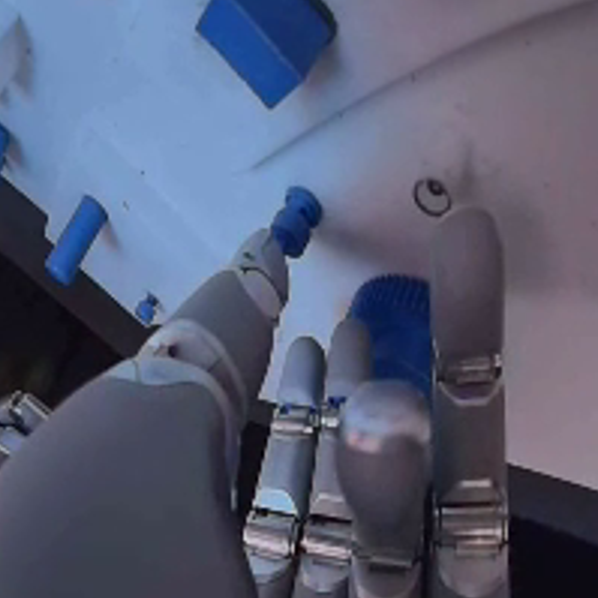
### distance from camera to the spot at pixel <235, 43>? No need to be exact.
8 centimeters

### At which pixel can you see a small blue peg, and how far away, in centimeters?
<295, 208>, 13 centimeters

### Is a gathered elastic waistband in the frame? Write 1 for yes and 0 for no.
0

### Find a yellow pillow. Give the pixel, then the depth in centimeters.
not in view

